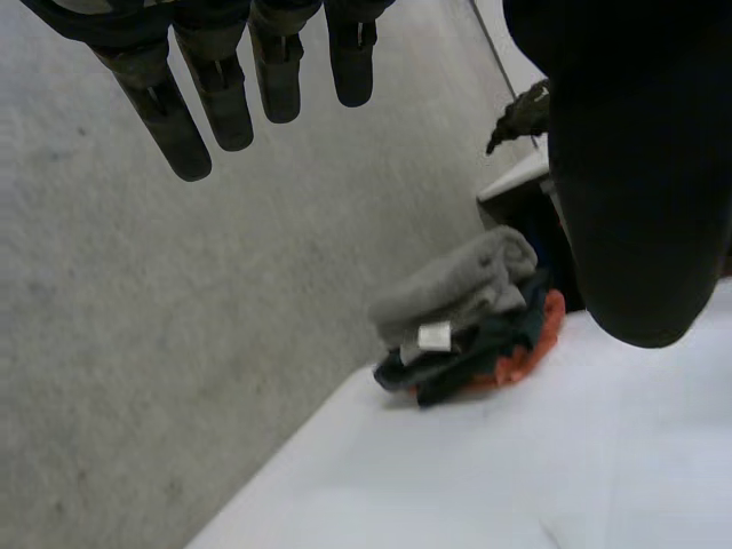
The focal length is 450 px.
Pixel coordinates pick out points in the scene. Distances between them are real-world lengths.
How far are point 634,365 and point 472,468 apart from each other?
21.6 centimetres

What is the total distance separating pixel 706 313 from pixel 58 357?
2.609 ft

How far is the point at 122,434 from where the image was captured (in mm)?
599

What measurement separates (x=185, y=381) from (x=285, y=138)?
0.58 m

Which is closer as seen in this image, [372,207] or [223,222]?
[223,222]

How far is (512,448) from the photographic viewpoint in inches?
18.34

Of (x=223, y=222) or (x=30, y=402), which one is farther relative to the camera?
(x=223, y=222)

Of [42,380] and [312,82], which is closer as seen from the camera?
[42,380]

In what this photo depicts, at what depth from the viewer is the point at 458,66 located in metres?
2.00

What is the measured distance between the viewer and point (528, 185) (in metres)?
1.72

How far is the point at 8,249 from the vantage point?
0.56 meters

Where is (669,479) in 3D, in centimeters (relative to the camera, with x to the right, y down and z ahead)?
(23.3, 15.6, 34.3)

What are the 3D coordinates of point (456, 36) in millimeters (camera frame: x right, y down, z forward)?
(425, -1148, 2111)

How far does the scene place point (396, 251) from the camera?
1211 mm

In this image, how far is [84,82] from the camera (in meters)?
0.70

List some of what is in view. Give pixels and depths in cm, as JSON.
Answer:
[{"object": "grey garment", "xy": [458, 287], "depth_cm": 56.0}, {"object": "dark garments", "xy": [458, 371], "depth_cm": 57.9}]

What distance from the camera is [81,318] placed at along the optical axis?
23.70 inches

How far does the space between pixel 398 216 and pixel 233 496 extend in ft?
2.72
